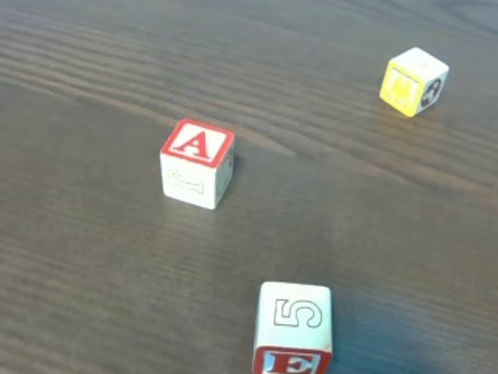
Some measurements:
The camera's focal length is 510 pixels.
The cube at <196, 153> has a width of 3.7 cm.
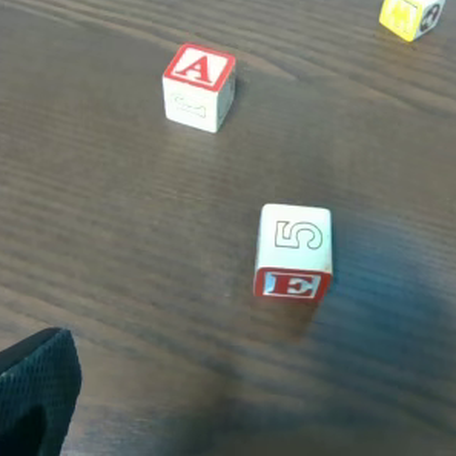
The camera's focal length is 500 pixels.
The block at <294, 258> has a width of 2.9 cm.
